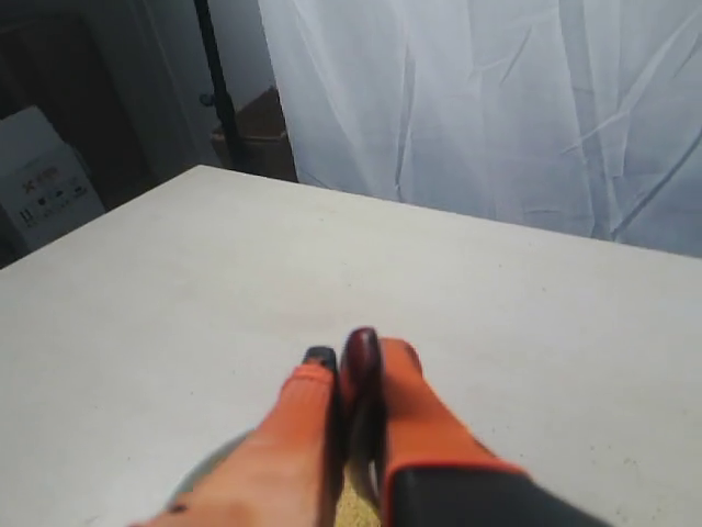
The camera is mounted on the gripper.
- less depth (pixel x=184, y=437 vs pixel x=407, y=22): Pixel x=184, y=437
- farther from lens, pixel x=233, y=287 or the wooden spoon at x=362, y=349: Pixel x=233, y=287
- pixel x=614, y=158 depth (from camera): 0.562 metres
